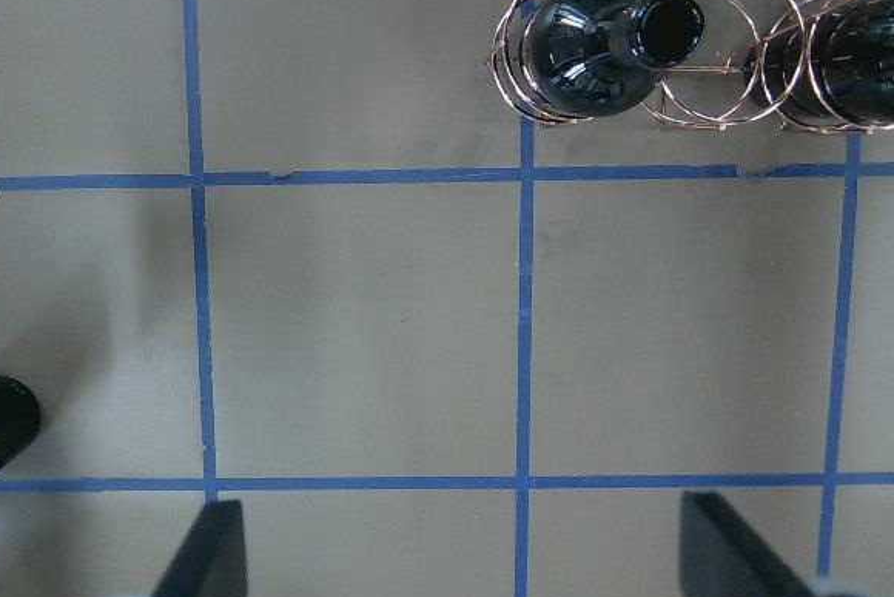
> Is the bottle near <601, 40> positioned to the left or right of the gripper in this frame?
right
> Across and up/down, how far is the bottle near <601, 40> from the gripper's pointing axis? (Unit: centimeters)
right: 7.9; up: 13.4
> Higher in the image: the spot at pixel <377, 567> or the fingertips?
the fingertips
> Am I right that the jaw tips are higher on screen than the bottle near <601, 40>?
no
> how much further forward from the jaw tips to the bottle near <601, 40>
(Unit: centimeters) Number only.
18.6
